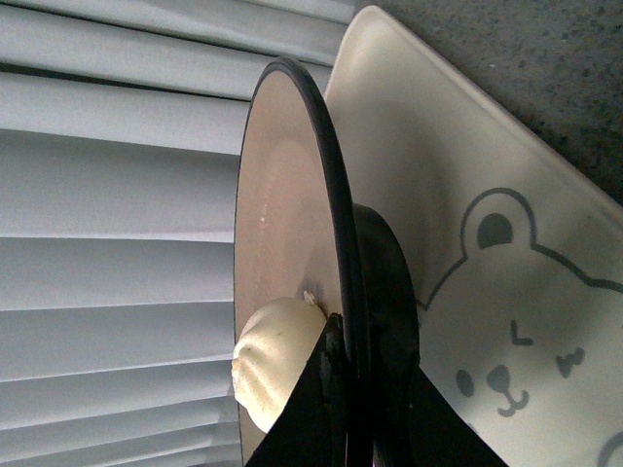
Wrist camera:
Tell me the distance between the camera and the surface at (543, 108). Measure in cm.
12.4
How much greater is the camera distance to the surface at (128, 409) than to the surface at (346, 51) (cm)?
38.6
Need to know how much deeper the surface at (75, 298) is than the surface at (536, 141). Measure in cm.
29.5
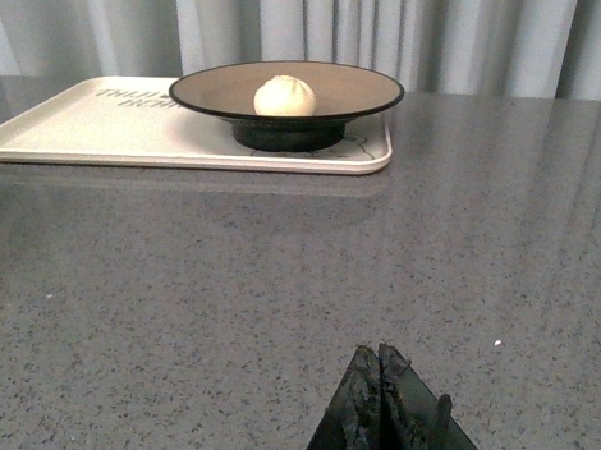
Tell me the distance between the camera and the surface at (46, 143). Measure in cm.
49.6
